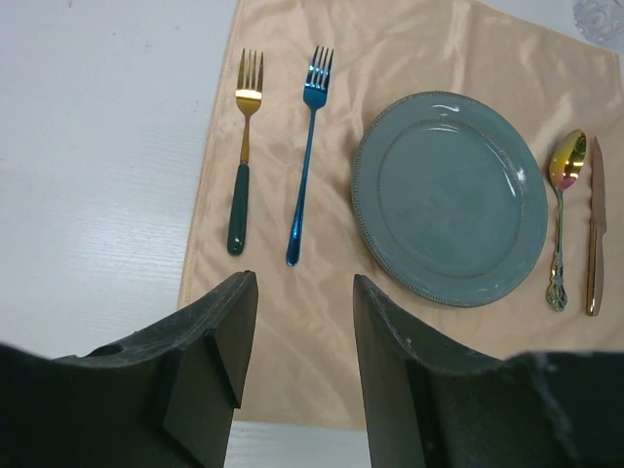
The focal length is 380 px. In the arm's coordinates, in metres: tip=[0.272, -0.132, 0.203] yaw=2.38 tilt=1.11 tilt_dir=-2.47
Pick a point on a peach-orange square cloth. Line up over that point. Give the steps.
Peach-orange square cloth: pixel (419, 49)
Where the gripper would land: (255, 298)
Gap right in the picture ≈ 0.170 m
Gap up in the picture ≈ 0.277 m
Picture right, in the arm's axes = (cos(yaw), sin(yaw)) = (cos(2.38), sin(2.38)) = (-0.724, 0.690)
Picture up, in the arm's axes = (-sin(yaw), cos(yaw)) = (-0.690, -0.724)
Move = gap right × picture right + gap up × picture up = 0.170 × (-0.724, 0.690) + 0.277 × (-0.690, -0.724) = (-0.314, -0.083) m
Goal = tip + move = (0.272, -0.132) + (-0.314, -0.083) = (-0.042, -0.215) m
Distance to move = √((-0.314)² + (-0.083)²) = 0.325 m
Lined up before the move (within 0.02 m)? 0.325 ≥ 0.02, so no
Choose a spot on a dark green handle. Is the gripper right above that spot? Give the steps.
Dark green handle: pixel (239, 207)
Where the gripper would land: (255, 298)
Gap right in the picture ≈ -0.018 m
Gap up in the picture ≈ 0.078 m
Picture right, in the arm's axes = (cos(yaw), sin(yaw)) = (cos(2.38), sin(2.38)) = (-0.724, 0.690)
Picture up, in the arm's axes = (-sin(yaw), cos(yaw)) = (-0.690, -0.724)
Move = gap right × picture right + gap up × picture up = -0.018 × (-0.724, 0.690) + 0.078 × (-0.690, -0.724) = (-0.041, -0.069) m
Goal = tip + move = (0.272, -0.132) + (-0.041, -0.069) = (0.231, -0.201) m
Distance to move = √((-0.041)² + (-0.069)²) = 0.080 m
Lined up (within 0.02 m)? 0.080 ≥ 0.02, so no
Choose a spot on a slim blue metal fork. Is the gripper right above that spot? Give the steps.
Slim blue metal fork: pixel (315, 95)
Where the gripper would land: (255, 298)
Gap right in the picture ≈ 0.051 m
Gap up in the picture ≈ 0.199 m
Picture right, in the arm's axes = (cos(yaw), sin(yaw)) = (cos(2.38), sin(2.38)) = (-0.724, 0.690)
Picture up, in the arm's axes = (-sin(yaw), cos(yaw)) = (-0.690, -0.724)
Move = gap right × picture right + gap up × picture up = 0.051 × (-0.724, 0.690) + 0.199 × (-0.690, -0.724) = (-0.174, -0.109) m
Goal = tip + move = (0.272, -0.132) + (-0.174, -0.109) = (0.098, -0.241) m
Distance to move = √((-0.174)² + (-0.109)²) = 0.205 m
Lined up (within 0.02 m)? 0.205 ≥ 0.02, so no
